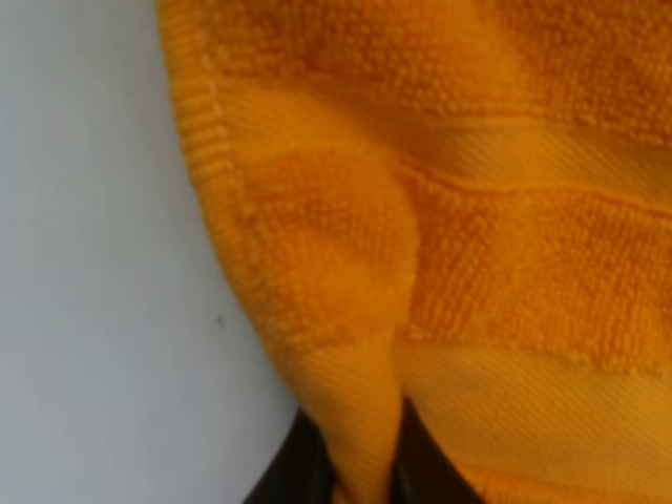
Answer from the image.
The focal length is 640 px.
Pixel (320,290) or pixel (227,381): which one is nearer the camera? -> Pixel (320,290).
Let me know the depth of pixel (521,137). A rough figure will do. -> About 0.09 m.
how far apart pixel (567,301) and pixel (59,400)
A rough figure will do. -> About 0.09 m.
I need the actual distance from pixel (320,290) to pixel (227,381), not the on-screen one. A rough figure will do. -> About 0.04 m.
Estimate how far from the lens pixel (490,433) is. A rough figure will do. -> About 0.11 m.
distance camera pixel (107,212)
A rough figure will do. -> About 0.10 m.
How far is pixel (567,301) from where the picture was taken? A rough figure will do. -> About 0.10 m.
